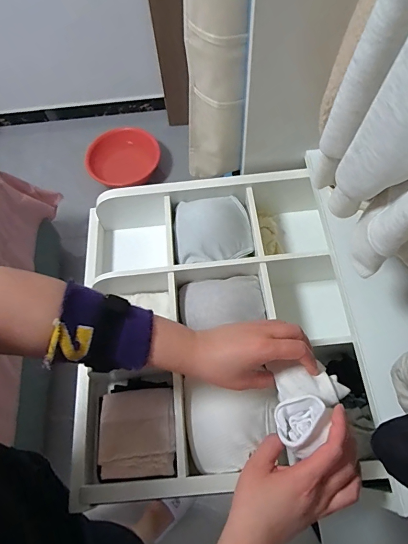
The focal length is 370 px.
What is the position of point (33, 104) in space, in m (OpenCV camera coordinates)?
(-0.925, -0.912, 2.022)

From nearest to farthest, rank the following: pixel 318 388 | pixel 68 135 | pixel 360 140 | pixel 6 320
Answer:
pixel 360 140
pixel 6 320
pixel 318 388
pixel 68 135

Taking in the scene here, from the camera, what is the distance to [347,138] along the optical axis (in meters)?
0.320

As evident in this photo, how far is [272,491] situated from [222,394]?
0.487ft

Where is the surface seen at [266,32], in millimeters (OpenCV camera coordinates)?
(77, -298, 463)

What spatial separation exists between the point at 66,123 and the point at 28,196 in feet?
3.158

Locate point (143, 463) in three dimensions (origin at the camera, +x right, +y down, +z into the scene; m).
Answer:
(-0.078, 0.248, 0.483)

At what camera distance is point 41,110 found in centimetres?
205.3

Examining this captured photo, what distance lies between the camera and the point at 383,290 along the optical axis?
0.488m

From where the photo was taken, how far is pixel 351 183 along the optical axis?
329 mm

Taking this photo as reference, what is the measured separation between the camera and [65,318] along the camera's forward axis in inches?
13.55

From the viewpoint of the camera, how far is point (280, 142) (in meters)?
0.593

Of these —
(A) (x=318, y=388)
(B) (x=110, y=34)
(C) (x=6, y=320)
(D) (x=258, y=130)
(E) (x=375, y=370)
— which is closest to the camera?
(C) (x=6, y=320)

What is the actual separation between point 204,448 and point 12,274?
0.298 m

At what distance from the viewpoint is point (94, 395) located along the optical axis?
575 millimetres

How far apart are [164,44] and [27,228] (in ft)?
3.574

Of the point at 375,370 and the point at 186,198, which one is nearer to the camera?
the point at 375,370

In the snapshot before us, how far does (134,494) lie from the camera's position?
1.383 ft

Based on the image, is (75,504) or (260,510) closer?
(260,510)

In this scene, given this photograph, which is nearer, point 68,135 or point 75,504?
point 75,504

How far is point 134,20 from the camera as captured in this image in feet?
5.548

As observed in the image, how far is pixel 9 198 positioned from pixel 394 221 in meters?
1.258

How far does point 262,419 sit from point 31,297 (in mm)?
303
